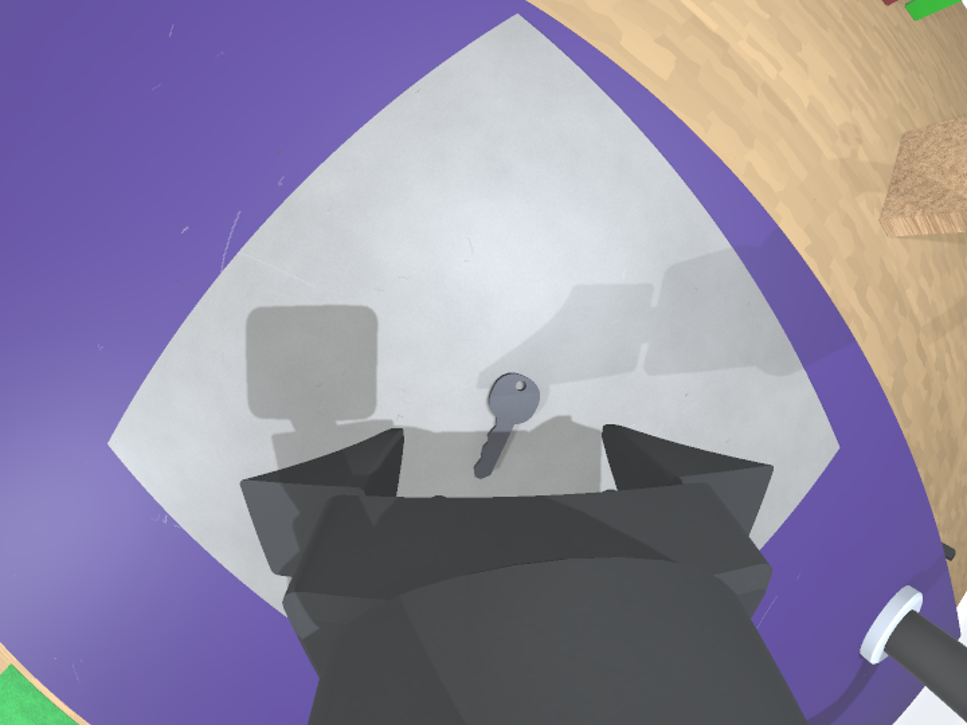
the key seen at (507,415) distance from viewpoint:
163 millimetres
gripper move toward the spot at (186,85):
left by 139 millimetres, up by 142 millimetres and forward by 45 millimetres
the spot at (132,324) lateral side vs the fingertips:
left
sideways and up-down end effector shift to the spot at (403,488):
left by 39 millimetres and down by 34 millimetres
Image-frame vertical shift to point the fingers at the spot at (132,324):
up
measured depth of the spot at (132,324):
144 millimetres
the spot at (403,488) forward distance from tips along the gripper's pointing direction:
16 millimetres
